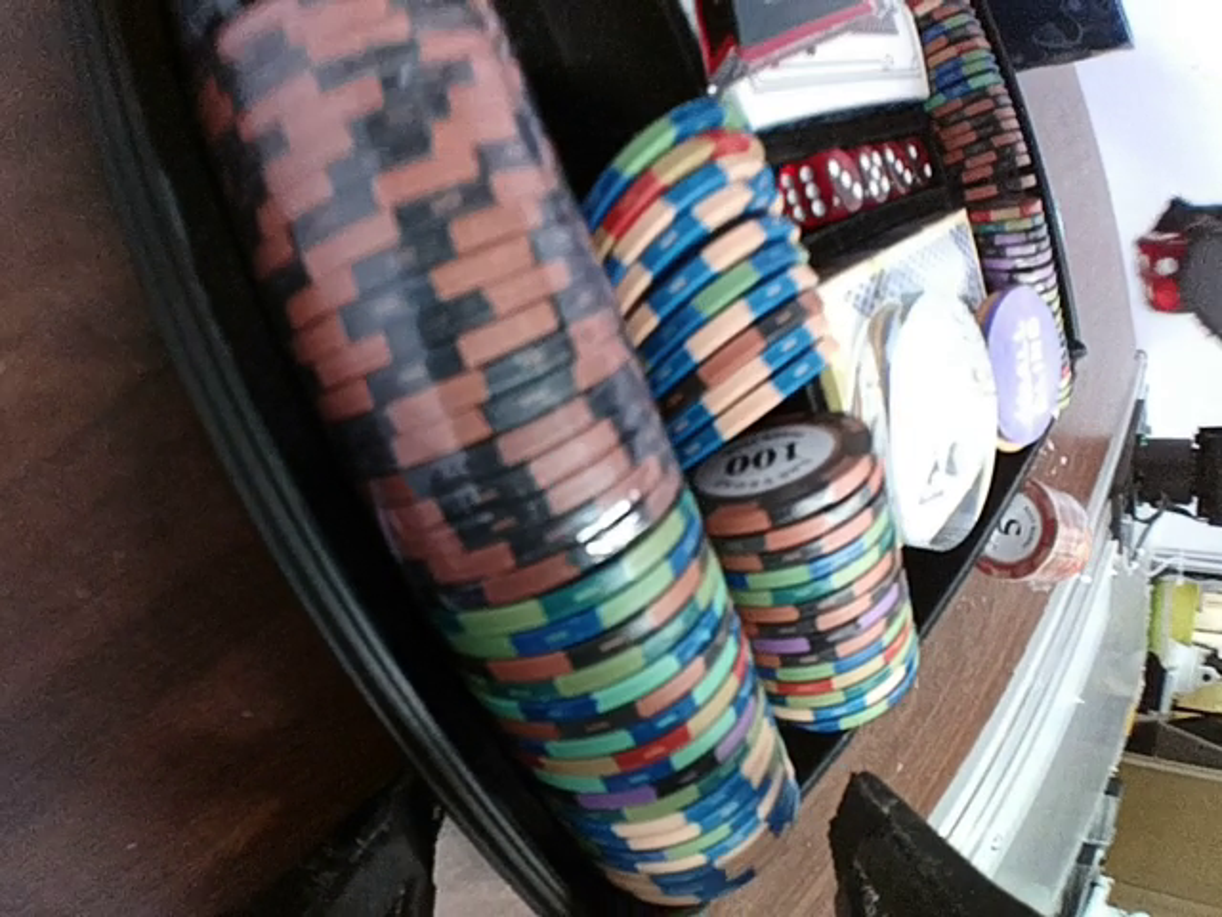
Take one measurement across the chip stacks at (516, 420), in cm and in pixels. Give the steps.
Physical size ≈ 3.4 cm
Edge pixels: (361, 486), (641, 368)
Size in pixels = √((641 − 361)² + (486 − 368)²) = 304 px
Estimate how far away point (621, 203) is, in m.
0.082
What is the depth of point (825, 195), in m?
0.131
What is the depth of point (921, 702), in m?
0.215
